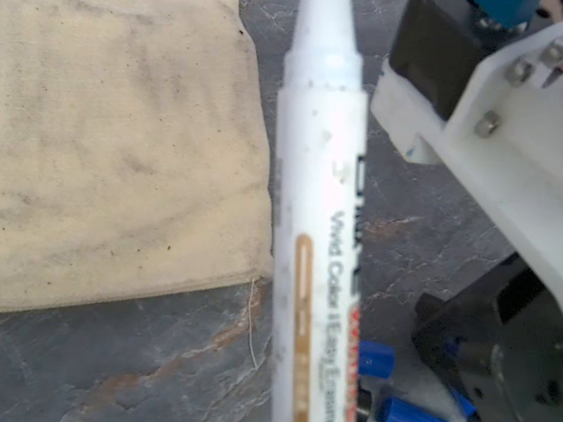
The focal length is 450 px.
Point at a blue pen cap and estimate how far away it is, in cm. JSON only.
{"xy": [377, 356], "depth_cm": 19.3}
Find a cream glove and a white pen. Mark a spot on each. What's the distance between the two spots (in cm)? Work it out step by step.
Cream glove: at (104, 171), depth ≈ 20.0 cm
White pen: at (323, 378), depth ≈ 5.9 cm
Gap in the image plane ≈ 9.7 cm
Depth gap = 20.0 − 5.9 = 14.1 cm
Distance = √(gap in the image plane² + depth gap²) = √(9.7² + 14.1²) = 17.1 cm
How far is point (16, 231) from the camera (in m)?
0.181
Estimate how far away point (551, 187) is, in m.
0.121
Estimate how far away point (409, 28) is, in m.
0.128
